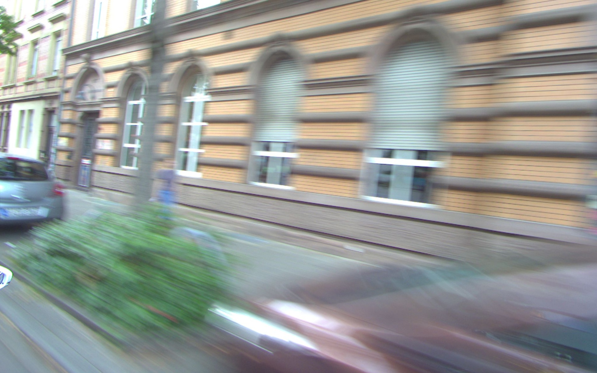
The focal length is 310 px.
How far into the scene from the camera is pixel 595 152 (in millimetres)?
4201

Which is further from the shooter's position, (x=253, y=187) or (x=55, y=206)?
(x=253, y=187)

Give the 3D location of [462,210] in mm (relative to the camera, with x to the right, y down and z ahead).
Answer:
(2797, 262, 5276)

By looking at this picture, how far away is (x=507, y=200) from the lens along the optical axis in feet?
15.6

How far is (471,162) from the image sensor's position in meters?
5.24

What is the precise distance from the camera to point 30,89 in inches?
617

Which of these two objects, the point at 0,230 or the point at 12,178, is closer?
the point at 12,178

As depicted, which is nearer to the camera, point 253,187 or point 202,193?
point 253,187

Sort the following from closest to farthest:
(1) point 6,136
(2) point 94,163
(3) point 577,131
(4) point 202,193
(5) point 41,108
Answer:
(3) point 577,131
(4) point 202,193
(2) point 94,163
(5) point 41,108
(1) point 6,136

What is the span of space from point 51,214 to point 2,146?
1705 cm

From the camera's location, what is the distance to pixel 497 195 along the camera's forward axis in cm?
483

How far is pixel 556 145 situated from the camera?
14.5 ft

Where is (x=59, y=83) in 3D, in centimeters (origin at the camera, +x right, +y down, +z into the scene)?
(-1087, -484, 1390)

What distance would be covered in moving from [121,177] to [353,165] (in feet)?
28.6

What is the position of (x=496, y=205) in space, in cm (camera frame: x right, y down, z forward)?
(310, 17, 483)

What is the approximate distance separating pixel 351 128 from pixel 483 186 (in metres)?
2.66

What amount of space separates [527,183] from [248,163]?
5921mm

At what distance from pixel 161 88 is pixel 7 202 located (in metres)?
3.44

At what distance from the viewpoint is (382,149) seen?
21.0 ft

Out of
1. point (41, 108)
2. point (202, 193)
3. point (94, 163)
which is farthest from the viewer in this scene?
point (41, 108)

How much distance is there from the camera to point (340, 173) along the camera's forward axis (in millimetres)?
6431

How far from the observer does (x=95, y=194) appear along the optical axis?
11574 millimetres

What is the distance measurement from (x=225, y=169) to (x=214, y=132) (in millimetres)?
1140
